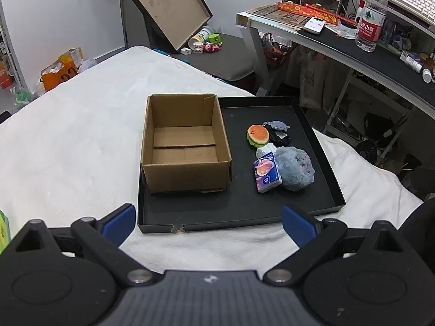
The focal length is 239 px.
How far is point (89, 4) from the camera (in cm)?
134.0
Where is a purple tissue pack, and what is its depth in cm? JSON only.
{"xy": [266, 172], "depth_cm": 46.3}
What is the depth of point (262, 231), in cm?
40.9
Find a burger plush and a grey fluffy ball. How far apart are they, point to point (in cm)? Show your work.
Burger plush: at (257, 135), depth ≈ 53.9 cm
Grey fluffy ball: at (295, 167), depth ≈ 44.0 cm
Offset in the image plane ≈ 8.8 cm
Depth offset = 53.9 - 44.0 = 9.9 cm
Straight-line distance = √(offset in the image plane² + depth offset²) = √(8.8² + 9.9²) = 13.2 cm
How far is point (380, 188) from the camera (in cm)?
47.3
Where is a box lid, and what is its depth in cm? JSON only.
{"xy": [164, 1], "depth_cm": 87.4}
